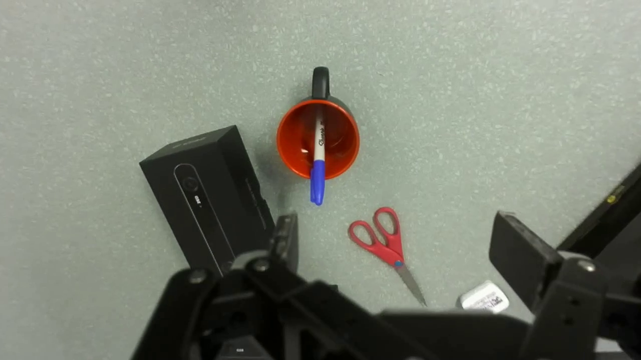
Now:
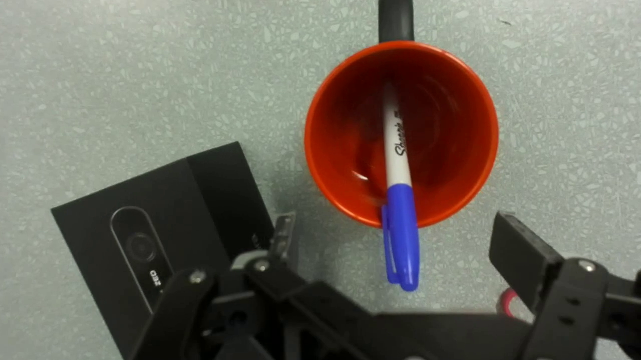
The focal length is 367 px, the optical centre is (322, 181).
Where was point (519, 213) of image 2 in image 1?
[385, 171]
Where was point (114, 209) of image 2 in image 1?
[176, 164]
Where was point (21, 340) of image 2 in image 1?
[88, 238]
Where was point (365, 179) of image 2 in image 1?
[305, 152]
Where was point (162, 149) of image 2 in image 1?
[188, 126]
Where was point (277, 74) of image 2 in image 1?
[259, 89]
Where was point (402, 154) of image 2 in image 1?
[322, 145]
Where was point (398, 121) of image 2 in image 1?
[322, 127]
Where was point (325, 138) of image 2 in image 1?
[286, 135]
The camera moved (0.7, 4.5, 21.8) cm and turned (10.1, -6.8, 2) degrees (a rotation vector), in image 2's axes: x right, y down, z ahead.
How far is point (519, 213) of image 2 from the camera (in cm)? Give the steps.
In image 1: (385, 171)
Lens distortion: small
Without the rotation = (385, 171) rotated by (-10.1, 6.8, -2) degrees = (433, 234)
Parallax in x = 433 - 519 = -86 px
Pixels from centre = 433 - 322 = 111 px
Depth = (focal length · move right - pixels from centre · move ahead) / parallax = (367 · 0.7 - 111 · 21.8) / (-86) = (256.9 - 2419.8) / (-86) = -2162.9 / (-86) = 25.2 cm
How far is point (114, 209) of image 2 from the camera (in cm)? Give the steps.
In image 1: (176, 164)
Lens distortion: small
Without the rotation = (176, 164) rotated by (-10.1, 6.8, -2) degrees = (224, 233)
Parallax in x = 224 - 114 = 110 px
Pixels from centre = 224 - 322 = -98 px
Depth = (focal length · move right - pixels from centre · move ahead) / parallax = (367 · 0.7 - (-98) · 21.8) / 110 = (256.9 - (-2136.4)) / 110 = 2393.3 / 110 = 21.8 cm
